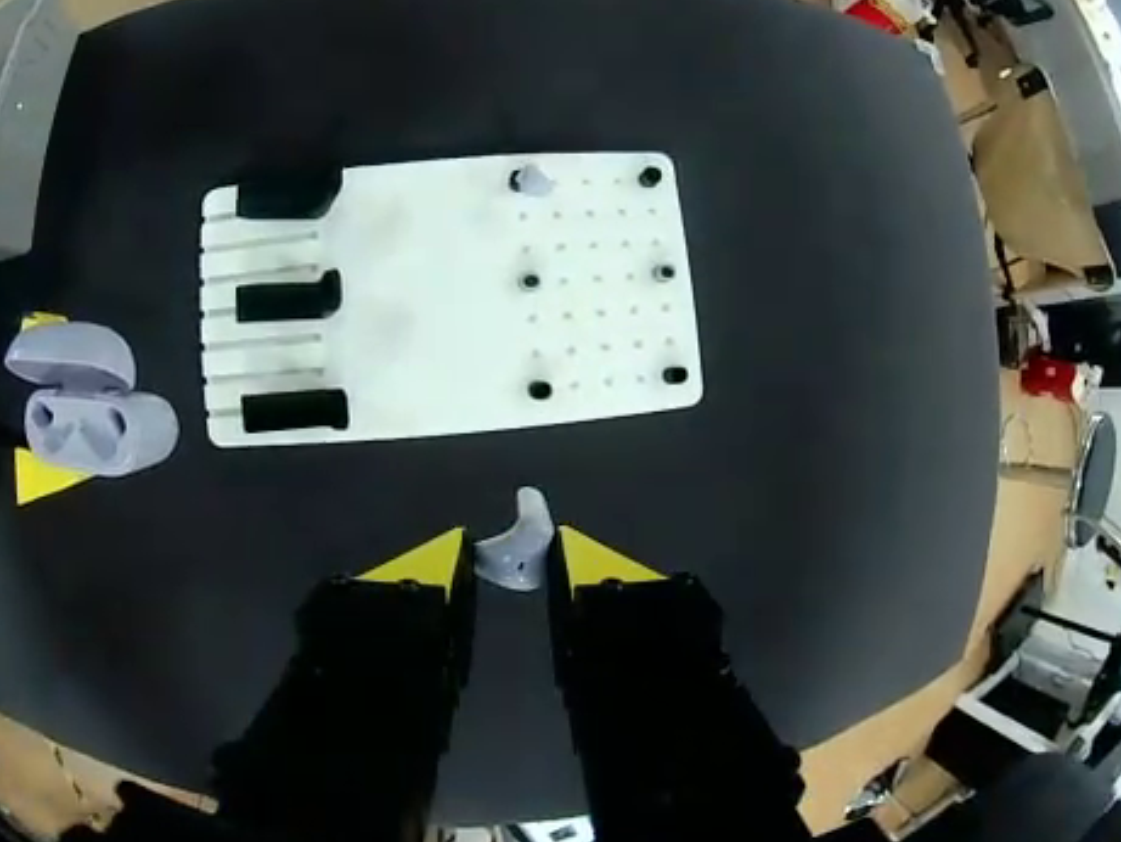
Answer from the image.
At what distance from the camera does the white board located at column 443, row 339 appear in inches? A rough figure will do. 11
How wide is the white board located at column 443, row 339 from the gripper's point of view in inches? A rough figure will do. 6
